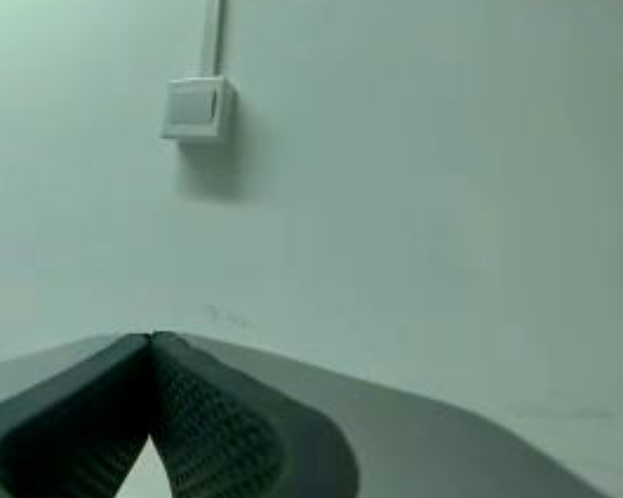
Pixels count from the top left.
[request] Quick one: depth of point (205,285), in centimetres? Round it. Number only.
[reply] 46
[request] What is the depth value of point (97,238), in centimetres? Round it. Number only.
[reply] 49
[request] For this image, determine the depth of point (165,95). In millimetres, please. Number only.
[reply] 413
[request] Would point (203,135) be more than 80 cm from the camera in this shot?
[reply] no
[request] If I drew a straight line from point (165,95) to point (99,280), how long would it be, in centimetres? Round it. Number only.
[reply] 31
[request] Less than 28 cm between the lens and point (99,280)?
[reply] no
